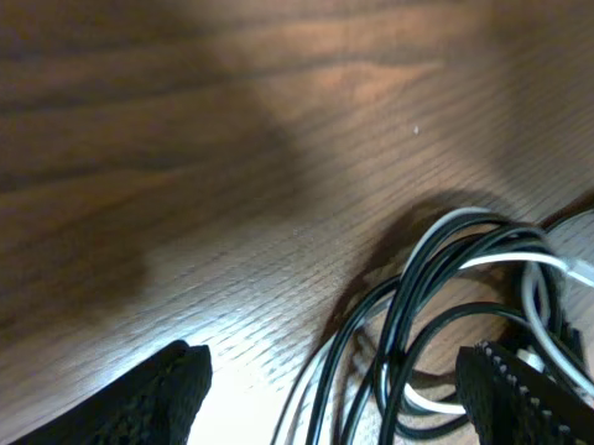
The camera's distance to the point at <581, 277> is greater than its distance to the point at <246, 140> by 6.9 cm.
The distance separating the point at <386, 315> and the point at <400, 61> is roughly 9.4 cm.
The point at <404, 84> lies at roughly 14.8 cm from the camera.
